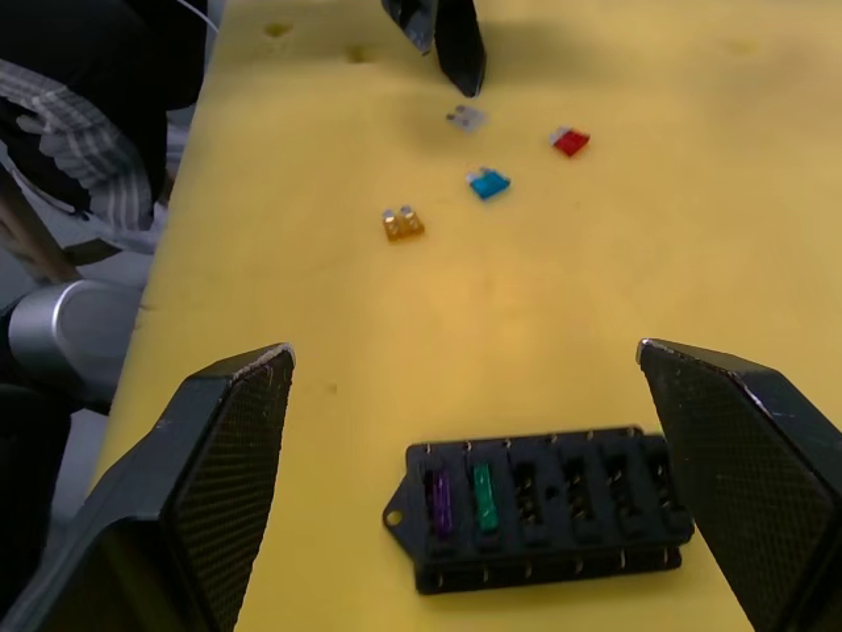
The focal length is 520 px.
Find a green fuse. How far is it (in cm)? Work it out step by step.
Position in the image: (486, 498)
Edges: (479, 464), (489, 533)
Span in the image = sqrt((489 - 479)^2 + (533 - 464)^2) = 70 px
Actual span ≈ 2.2 cm
Distance = focal length * actual span / span in the image = 520 * 2.2 / 70 = 16.3 cm
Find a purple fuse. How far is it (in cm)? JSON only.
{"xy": [440, 503], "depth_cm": 16.9}
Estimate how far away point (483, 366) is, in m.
0.22
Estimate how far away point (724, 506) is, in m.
0.08
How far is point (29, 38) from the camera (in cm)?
47.6
